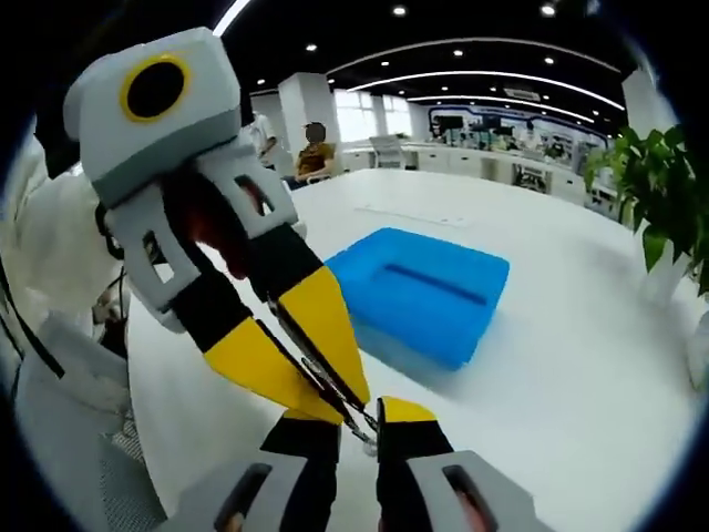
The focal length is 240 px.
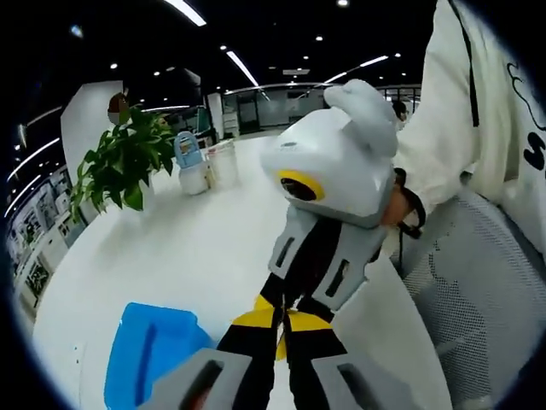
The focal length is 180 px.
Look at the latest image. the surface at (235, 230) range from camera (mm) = 360
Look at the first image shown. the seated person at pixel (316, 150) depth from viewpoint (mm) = 2085
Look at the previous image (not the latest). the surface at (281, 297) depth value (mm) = 71
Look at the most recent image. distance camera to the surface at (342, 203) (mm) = 93
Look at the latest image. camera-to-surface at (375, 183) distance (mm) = 86
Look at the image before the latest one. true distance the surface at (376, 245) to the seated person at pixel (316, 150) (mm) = 2250
